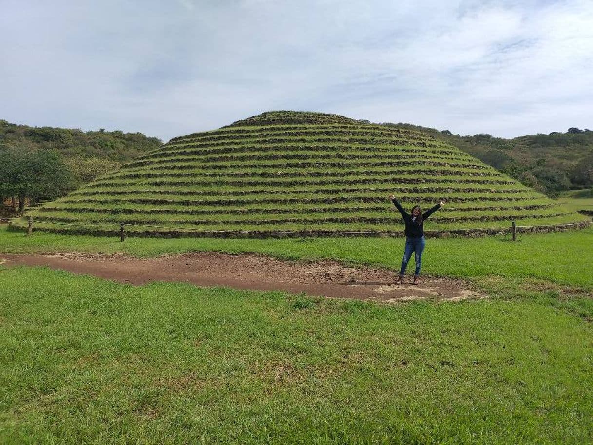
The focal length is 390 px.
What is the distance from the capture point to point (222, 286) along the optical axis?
33.9 ft

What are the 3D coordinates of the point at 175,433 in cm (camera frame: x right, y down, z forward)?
(-127, 220, 409)

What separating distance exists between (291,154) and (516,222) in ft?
46.5

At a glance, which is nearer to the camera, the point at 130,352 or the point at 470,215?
the point at 130,352

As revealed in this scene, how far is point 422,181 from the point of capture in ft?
79.4

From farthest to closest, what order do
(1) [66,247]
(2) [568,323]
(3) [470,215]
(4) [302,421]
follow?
(3) [470,215]
(1) [66,247]
(2) [568,323]
(4) [302,421]

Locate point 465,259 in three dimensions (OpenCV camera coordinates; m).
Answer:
(5.61, 1.23, 12.93)

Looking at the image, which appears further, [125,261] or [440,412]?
[125,261]

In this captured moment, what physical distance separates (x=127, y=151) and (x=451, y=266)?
250 ft

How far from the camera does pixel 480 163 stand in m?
29.4

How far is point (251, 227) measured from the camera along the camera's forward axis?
20.0 meters

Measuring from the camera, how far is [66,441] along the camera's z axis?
4.00m

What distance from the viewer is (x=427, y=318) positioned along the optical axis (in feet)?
24.3

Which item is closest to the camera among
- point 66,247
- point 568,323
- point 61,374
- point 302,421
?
point 302,421

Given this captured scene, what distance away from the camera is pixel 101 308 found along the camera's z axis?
318 inches

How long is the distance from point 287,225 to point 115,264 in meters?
8.85

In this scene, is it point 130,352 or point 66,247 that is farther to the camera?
point 66,247

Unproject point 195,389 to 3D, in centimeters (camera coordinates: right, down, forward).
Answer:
(-128, 210, 491)

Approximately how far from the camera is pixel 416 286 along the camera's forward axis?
10069mm

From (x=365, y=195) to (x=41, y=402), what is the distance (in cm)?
1943

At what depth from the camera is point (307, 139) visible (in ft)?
92.8

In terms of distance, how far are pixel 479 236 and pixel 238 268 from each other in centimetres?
1283

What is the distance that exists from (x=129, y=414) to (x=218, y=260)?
1010 centimetres
